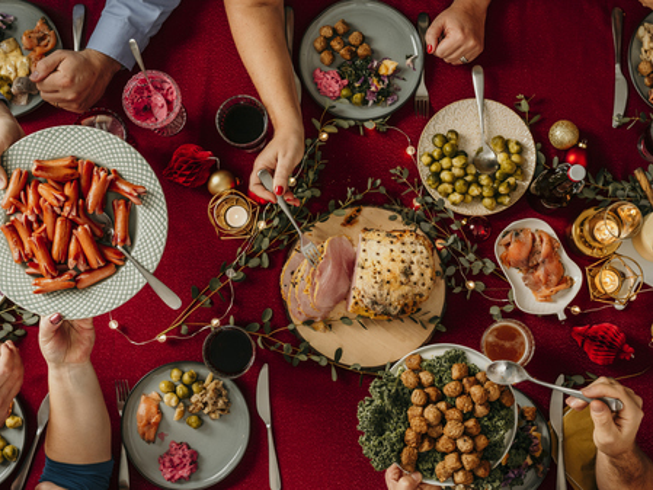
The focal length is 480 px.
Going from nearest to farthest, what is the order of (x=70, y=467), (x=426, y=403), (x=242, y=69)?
(x=426, y=403) → (x=70, y=467) → (x=242, y=69)

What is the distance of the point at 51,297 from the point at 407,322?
1458 mm

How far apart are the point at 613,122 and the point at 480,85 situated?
28.7 inches

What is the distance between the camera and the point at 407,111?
7.94 ft

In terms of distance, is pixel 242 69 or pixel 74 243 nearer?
pixel 74 243

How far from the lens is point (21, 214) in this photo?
1.86 metres

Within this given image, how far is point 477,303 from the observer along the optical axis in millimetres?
2299

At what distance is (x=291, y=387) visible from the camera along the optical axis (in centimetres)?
231

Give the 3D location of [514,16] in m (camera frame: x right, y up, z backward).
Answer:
(0.99, 1.21, -2.46)

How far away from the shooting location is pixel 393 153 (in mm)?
2416

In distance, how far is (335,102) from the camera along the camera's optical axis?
237 centimetres

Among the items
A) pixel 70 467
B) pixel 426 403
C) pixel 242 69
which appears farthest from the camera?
pixel 242 69

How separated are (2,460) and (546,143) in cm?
299

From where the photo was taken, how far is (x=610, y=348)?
215 cm

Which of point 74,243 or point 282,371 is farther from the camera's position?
point 282,371

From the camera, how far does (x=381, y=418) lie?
5.83 feet

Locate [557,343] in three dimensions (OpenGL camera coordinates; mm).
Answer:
(1134, -485, -2261)

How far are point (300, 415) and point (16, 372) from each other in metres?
1.23

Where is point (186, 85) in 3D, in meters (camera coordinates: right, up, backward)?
(-0.72, 0.83, -2.52)

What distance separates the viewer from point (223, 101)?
2.50m

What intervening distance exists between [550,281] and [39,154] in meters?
2.18

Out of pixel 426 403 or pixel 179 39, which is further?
pixel 179 39

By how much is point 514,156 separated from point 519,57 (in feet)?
2.05
